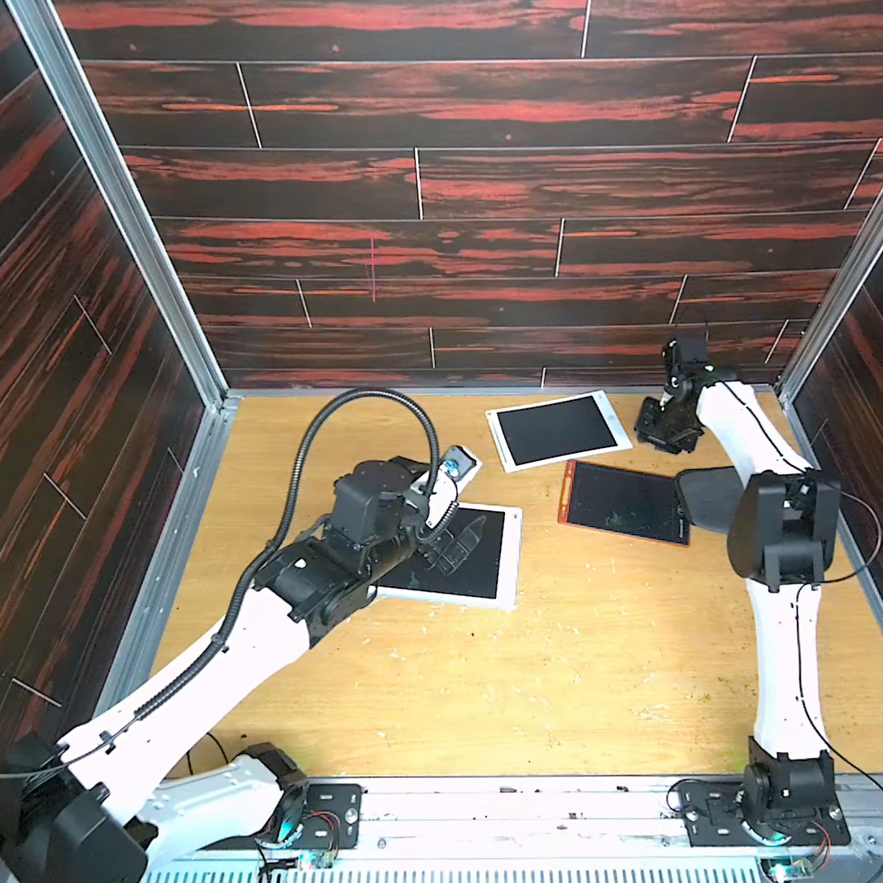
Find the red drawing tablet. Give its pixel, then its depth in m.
(599, 498), 1.073 m
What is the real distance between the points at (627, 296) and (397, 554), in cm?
68.4
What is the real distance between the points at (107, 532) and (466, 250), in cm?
71.6
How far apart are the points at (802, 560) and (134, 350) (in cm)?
101.2
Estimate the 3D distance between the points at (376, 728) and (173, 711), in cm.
44.4
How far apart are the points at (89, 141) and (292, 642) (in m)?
0.79
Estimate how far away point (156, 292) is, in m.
1.04
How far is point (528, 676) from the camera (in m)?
0.87
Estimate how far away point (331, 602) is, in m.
0.53
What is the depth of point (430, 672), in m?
0.87
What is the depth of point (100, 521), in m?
0.89
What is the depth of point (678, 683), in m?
0.86
